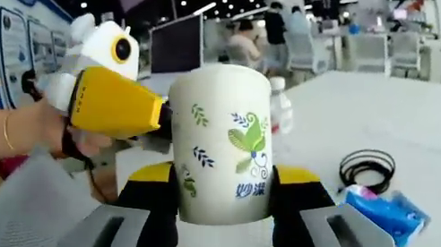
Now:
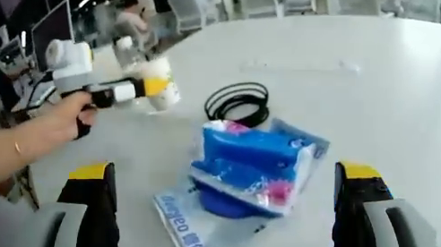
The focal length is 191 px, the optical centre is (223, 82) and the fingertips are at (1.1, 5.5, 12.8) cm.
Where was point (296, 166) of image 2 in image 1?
[410, 236]
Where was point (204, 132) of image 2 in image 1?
[347, 195]
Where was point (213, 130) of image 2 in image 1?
[354, 194]
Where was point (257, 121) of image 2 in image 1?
[381, 189]
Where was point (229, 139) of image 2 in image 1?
[368, 205]
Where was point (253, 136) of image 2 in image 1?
[381, 204]
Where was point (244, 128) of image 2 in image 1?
[373, 195]
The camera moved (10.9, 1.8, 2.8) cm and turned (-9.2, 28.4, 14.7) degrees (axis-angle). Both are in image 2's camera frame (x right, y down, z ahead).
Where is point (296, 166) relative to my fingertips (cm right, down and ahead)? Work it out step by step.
Match in image 1: (410, 236)
Lens distortion: too large to triangulate
Depth by eye ≈ 16.5 cm
Right of the camera ≈ 7.2 cm
Down from the camera ≈ 8.3 cm
Offset = (right, down, depth) − fingertips = (7.2, 8.3, 16.5) − (1.1, 5.5, 12.8) = (6.1, 2.8, 3.7) cm
Would closing now pinch that exact spot? no
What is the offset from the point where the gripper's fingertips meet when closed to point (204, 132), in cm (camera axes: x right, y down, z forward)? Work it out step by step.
Match in image 1: (347, 195)
Lens distortion: too large to triangulate
Depth by eye ≈ 24.0 cm
Right of the camera ≈ -2.4 cm
Down from the camera ≈ 6.5 cm
Offset = (right, down, depth) − fingertips = (-2.4, 6.5, 24.0) − (1.1, 5.5, 12.8) = (-3.5, 1.0, 11.2) cm
Would closing now pinch that exact spot? no
